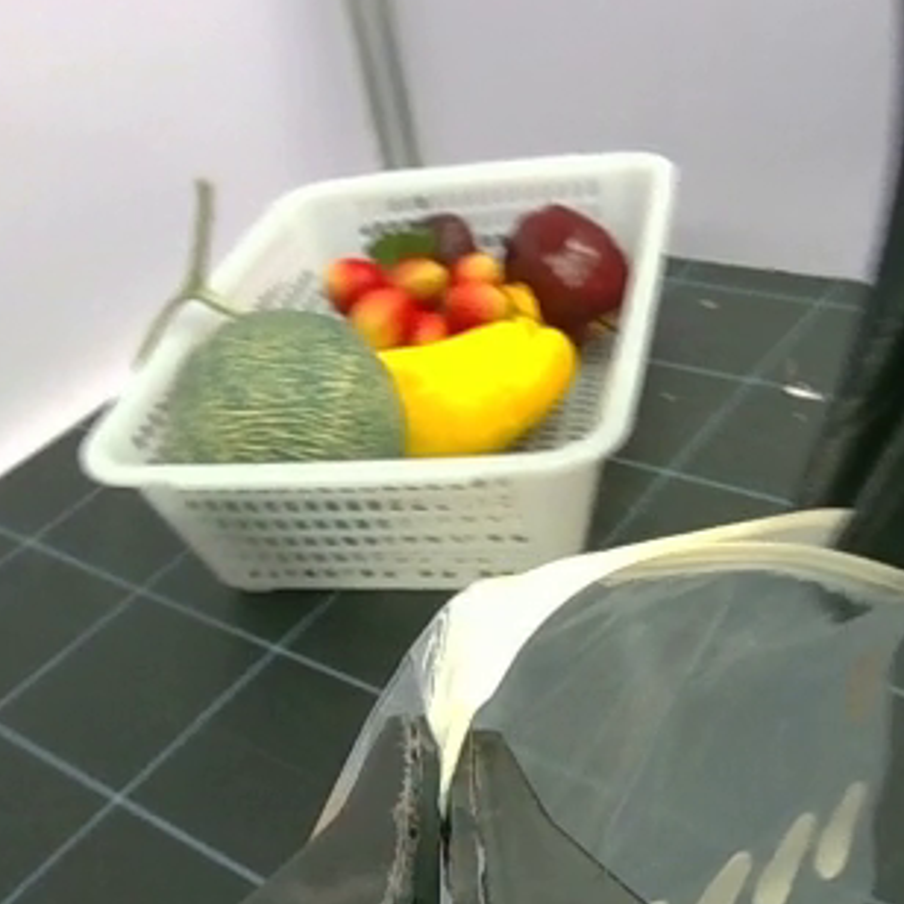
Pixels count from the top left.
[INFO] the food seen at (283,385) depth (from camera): 52.6 cm
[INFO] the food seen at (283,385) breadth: 10.6 cm
